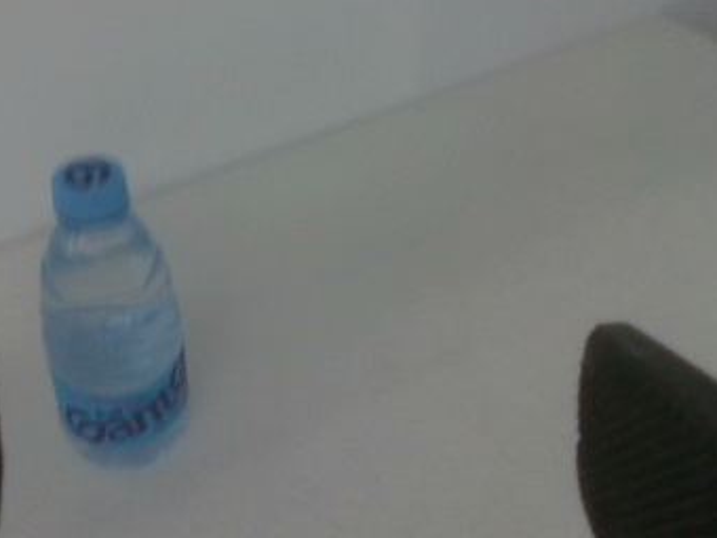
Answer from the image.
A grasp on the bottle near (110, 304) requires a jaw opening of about 6 centimetres.
